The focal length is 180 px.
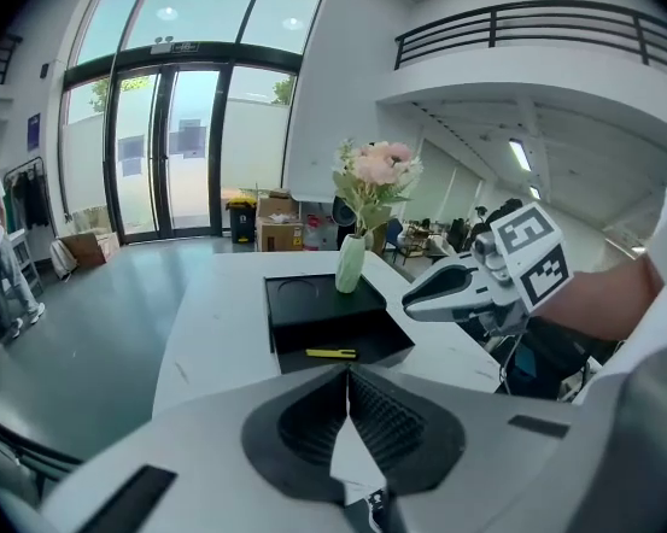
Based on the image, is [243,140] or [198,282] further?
[243,140]

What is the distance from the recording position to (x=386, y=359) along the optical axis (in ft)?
0.921

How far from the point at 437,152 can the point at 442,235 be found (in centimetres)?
204.4

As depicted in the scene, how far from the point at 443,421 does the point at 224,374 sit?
33.2 centimetres

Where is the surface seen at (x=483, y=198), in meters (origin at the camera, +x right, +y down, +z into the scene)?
(4.399, -2.111, 4.277)

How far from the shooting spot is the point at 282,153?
2454mm

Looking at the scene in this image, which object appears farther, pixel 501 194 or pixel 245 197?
pixel 501 194

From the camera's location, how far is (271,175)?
255.9cm

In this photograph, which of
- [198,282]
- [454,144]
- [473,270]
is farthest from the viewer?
[454,144]

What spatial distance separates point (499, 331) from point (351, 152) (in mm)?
386

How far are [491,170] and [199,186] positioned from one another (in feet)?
22.709

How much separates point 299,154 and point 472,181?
14.777ft

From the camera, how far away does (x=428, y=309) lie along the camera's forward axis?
0.192 m

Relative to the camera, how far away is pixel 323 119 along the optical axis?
220.3 centimetres

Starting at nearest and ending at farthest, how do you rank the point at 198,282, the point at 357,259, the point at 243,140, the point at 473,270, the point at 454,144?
the point at 473,270 → the point at 357,259 → the point at 198,282 → the point at 243,140 → the point at 454,144

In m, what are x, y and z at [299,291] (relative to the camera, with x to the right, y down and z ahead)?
(-0.072, 0.052, 0.384)

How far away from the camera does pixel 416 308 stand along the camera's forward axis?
204 millimetres

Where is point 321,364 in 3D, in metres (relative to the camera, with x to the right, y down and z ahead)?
(-0.024, 0.175, 0.300)

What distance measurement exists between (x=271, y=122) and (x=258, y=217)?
1450 mm

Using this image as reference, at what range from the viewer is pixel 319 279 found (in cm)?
43.5

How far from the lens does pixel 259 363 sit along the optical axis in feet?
0.944

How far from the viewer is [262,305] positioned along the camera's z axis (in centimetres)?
41.9

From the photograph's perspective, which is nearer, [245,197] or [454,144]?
[245,197]
